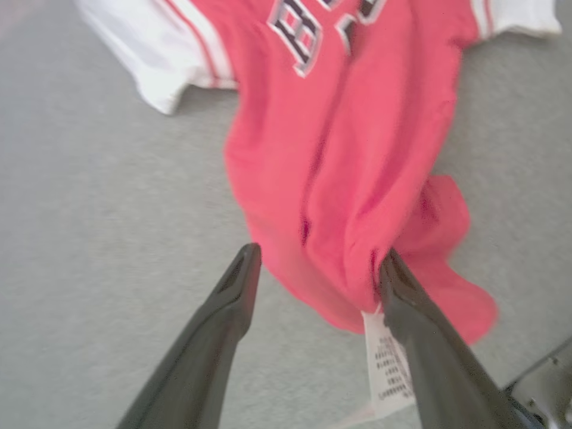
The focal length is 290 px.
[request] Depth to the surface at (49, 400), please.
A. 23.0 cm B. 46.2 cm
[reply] A
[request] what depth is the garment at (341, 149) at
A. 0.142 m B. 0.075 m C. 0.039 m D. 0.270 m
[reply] A
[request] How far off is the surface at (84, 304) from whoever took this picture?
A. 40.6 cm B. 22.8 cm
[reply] B
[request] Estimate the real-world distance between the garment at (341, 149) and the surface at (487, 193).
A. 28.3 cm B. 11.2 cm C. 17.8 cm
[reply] B
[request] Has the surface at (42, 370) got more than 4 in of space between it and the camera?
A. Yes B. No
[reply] A
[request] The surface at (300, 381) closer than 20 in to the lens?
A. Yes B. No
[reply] A
